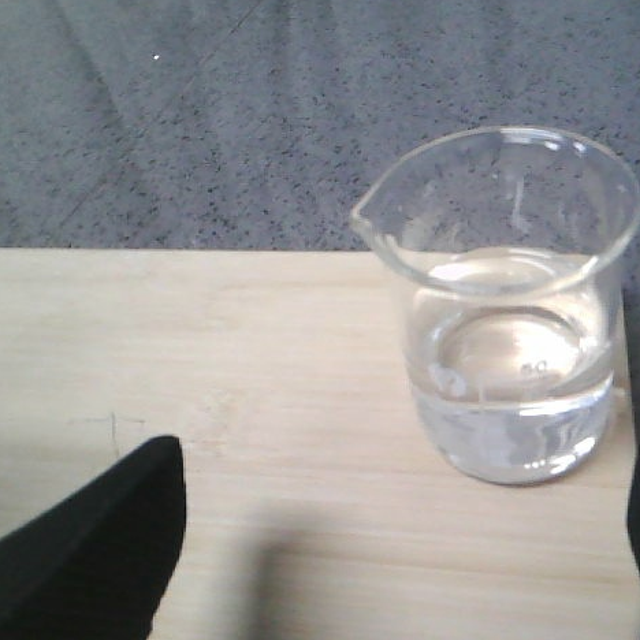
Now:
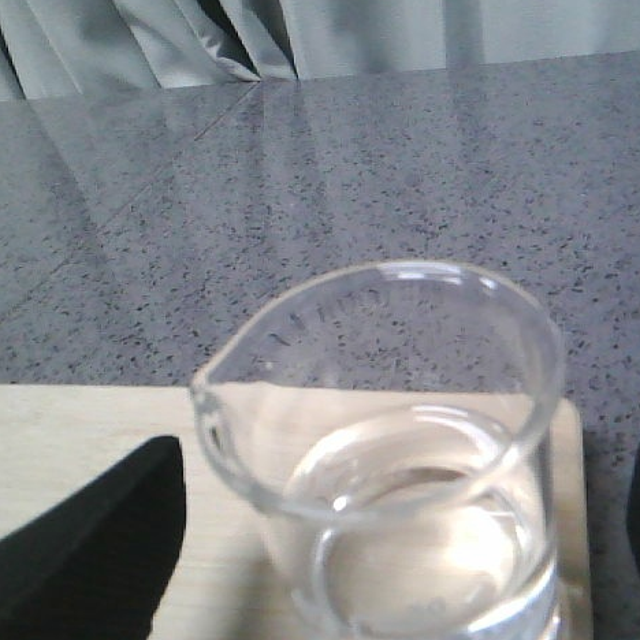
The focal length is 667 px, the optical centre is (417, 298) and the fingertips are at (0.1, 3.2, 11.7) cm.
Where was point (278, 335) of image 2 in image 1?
[407, 185]
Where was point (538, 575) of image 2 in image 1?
[596, 375]
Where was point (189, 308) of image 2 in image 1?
[256, 190]
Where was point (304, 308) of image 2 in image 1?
[427, 164]
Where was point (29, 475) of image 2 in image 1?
[156, 319]
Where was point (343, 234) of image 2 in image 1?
[389, 124]
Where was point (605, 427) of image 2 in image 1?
[635, 285]
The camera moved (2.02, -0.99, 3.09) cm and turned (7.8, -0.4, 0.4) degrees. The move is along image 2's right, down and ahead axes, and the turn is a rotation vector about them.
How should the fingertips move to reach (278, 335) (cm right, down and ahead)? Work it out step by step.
Match in image 1: (407, 185)
Lens distortion: small
Without the rotation = (407, 185) rotated by (-7.8, 0.4, -0.4) degrees = (411, 277)
Disparity in x = 411 - 278 = 133 px
Pixels from centre = 411 - 417 = -6 px
Depth = (focal length * move right - pixels from centre * move ahead) / disparity = (667 * 2.02 - (-6) * 3.09) / 133 = (1347.34 - (-18.54)) / 133 = 1365.88 / 133 = 10.3 cm
Right of the camera = (x - centre x) * depth / focal length = (278 - 417) * 10.3 / 667 = -2.1 cm
Down from the camera = (y - centre y) * depth / focal length = (335 - 298) * 10.3 / 667 = 0.6 cm
Offset = (right, down, depth) - fingertips = (-2.1, 0.6, 10.3) - (0.1, 3.2, 11.7) = (-2.2, -2.6, -1.4) cm
If I closed now, would that point be between the fingertips? no
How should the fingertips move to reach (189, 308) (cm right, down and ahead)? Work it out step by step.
Match in image 1: (256, 190)
Lens distortion: small
Without the rotation = (256, 190) rotated by (-7.8, 0.4, -0.4) degrees = (262, 283)
Disparity in x = 262 - 189 = 73 px
Pixels from centre = 262 - 417 = -155 px
Depth = (focal length * move right - pixels from centre * move ahead) / disparity = (667 * 2.02 - (-155) * 3.09) / 73 = (1347.34 - (-478.95)) / 73 = 1826.29 / 73 = 25.0 cm
Right of the camera = (x - centre x) * depth / focal length = (189 - 417) * 25.0 / 667 = -8.5 cm
Down from the camera = (y - centre y) * depth / focal length = (308 - 298) * 25.0 / 667 = 0.4 cm
Offset = (right, down, depth) - fingertips = (-8.5, 0.4, 25.0) - (0.1, 3.2, 11.7) = (-8.6, -2.8, 13.3) cm
If I closed now, would that point be between the fingertips? no
